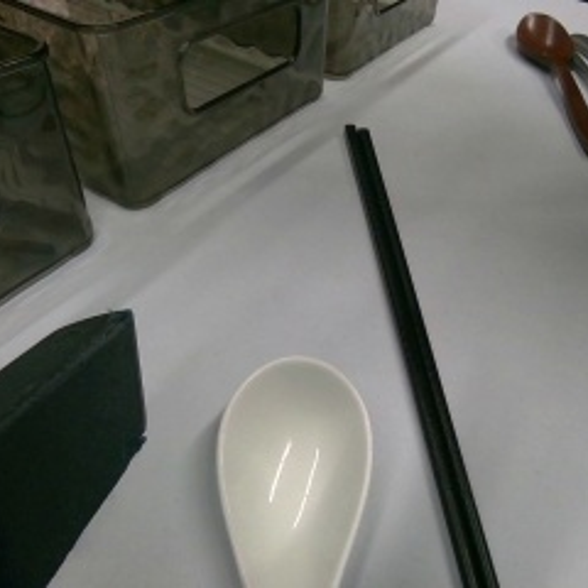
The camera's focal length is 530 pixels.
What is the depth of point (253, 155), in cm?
26.7
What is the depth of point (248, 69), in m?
0.326
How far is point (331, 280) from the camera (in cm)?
21.4
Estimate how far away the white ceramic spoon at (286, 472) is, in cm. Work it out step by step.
Physical size ≈ 4.0 cm
Endpoints: (219, 472), (368, 472)
Apparent size = 368 − 219 = 149 px
Distance = focal length × physical size / apparent size = 530 × 4.0 / 149 = 14.2 cm
